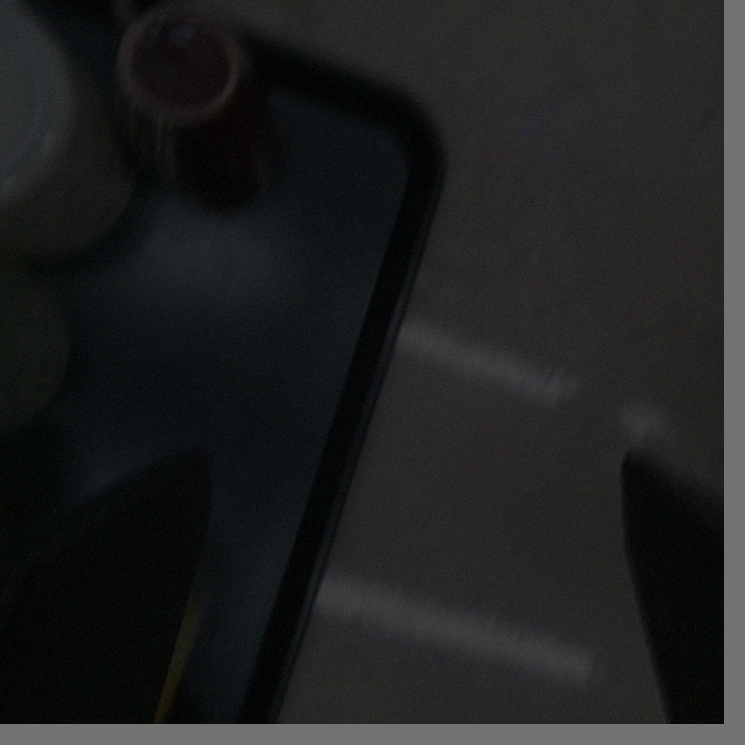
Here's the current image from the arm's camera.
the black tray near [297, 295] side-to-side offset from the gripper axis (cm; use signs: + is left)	6.6
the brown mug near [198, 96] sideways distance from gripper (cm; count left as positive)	8.2
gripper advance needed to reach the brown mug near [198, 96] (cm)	15.6
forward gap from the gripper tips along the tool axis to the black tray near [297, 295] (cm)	16.9
